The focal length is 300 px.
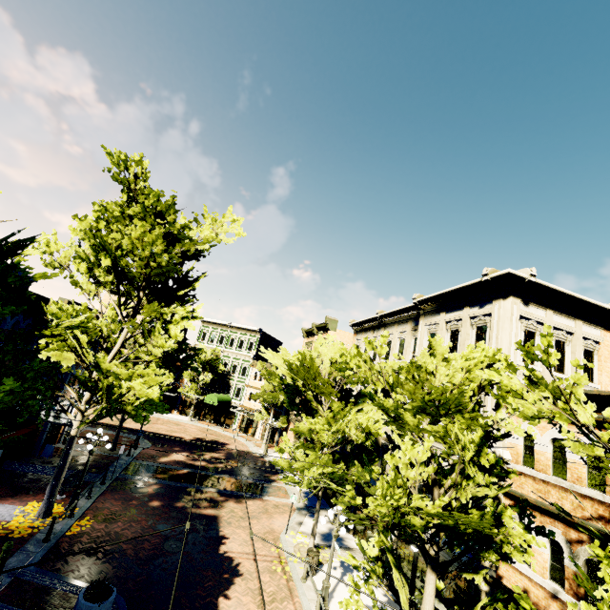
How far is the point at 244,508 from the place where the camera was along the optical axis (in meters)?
19.3

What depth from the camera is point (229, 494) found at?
20.9m

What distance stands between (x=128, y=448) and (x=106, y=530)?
40.3 feet

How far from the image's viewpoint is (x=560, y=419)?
16.8 feet

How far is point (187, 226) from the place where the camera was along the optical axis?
15031 millimetres

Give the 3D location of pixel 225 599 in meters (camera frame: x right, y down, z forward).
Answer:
(-2.98, 11.03, 11.44)

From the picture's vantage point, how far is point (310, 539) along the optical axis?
1580 centimetres

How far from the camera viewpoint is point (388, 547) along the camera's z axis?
8367 mm

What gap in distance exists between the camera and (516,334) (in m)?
12.1

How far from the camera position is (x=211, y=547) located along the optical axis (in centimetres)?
1439

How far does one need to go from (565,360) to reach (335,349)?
11.1 m

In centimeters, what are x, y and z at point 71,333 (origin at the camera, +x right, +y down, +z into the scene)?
(-953, 115, 1247)

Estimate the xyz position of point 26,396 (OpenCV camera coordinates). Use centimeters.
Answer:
(-562, 183, 614)

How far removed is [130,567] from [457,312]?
17.6 m

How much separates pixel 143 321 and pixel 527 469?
1567 centimetres

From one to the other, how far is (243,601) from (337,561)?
232 inches

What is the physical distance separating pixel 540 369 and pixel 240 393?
37.7 meters

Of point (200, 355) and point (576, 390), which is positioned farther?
point (200, 355)

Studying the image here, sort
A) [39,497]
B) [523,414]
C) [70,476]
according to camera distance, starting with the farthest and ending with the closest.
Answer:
1. [70,476]
2. [39,497]
3. [523,414]

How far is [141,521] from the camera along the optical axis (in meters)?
15.1

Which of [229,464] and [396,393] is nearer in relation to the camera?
[396,393]

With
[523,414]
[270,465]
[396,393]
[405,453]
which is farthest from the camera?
[270,465]

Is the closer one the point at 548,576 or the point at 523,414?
the point at 523,414
